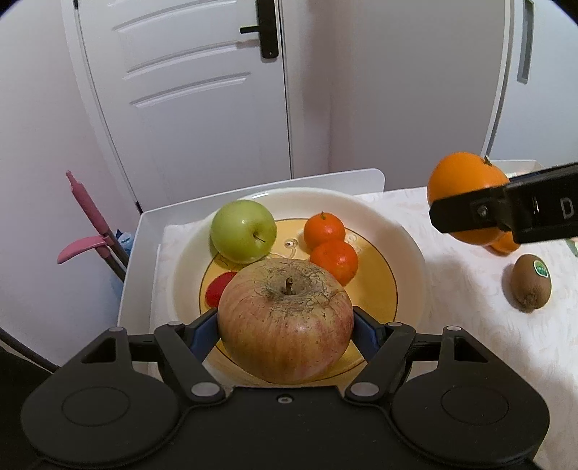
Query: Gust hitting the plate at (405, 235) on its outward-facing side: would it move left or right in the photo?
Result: left
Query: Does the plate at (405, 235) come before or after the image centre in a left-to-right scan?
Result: after
